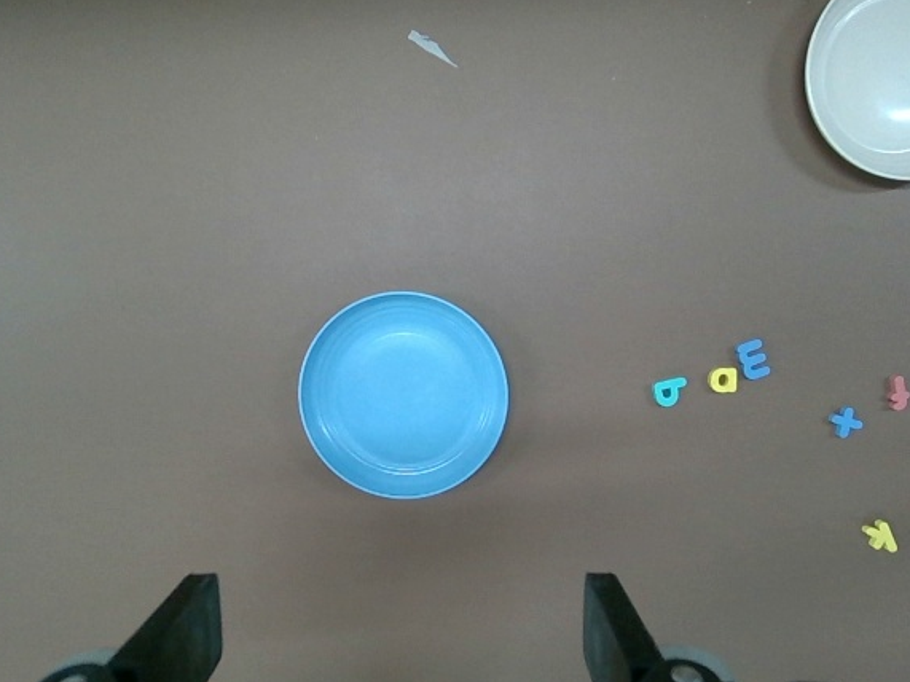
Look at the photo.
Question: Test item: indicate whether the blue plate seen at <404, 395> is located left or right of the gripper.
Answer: left

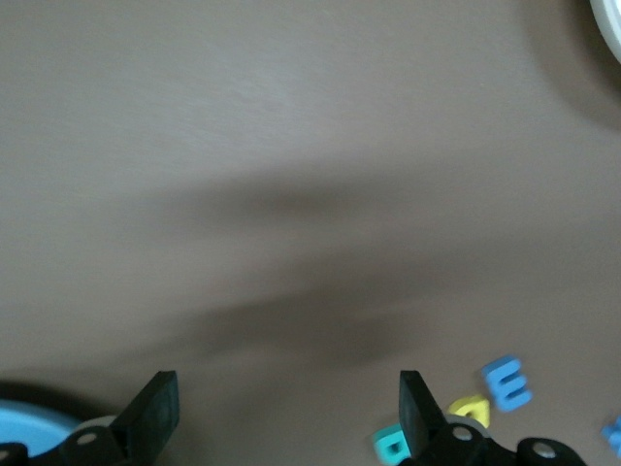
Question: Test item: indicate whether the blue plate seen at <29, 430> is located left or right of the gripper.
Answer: left

